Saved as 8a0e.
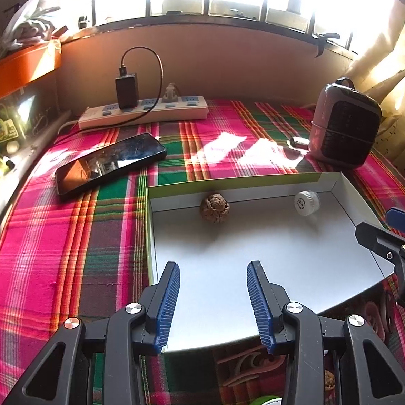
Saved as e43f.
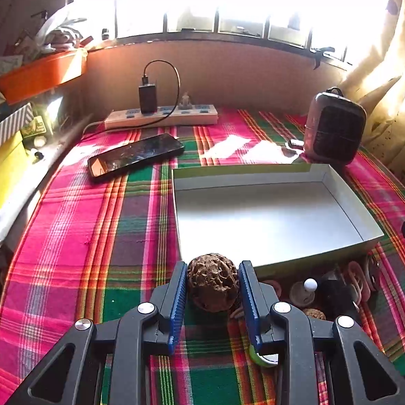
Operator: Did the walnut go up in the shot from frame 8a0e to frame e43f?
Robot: no
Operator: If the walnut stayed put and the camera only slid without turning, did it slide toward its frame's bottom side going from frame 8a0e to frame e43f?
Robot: no
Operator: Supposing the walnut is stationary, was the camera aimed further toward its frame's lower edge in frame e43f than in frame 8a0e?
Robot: no
